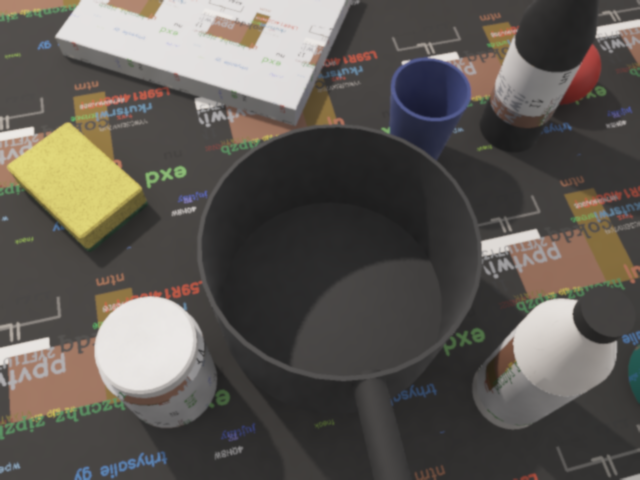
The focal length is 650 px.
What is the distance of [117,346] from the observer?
423 millimetres

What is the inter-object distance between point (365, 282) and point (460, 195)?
128 millimetres

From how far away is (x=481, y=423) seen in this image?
1.688 ft

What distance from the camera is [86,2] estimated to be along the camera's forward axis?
66.7 centimetres

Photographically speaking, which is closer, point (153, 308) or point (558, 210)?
point (153, 308)

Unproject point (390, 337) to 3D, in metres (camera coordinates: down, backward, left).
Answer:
(0.081, -0.540, -0.059)

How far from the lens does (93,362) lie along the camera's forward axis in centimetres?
52.6

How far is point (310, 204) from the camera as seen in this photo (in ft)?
1.950

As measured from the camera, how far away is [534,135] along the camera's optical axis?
0.613 meters

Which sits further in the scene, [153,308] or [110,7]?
[110,7]

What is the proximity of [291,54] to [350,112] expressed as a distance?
0.269ft

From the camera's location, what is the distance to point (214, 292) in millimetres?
501

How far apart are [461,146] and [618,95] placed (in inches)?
7.21

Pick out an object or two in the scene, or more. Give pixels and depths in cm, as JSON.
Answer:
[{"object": "bottle", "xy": [552, 357], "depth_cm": 39.0}, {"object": "cup", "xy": [428, 99], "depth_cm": 59.4}]

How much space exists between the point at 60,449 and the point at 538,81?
0.483 m

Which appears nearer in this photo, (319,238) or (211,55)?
(319,238)

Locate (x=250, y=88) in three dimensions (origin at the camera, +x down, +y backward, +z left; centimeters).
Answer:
(-14.6, -62.4, 6.7)

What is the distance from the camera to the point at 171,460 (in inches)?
19.46
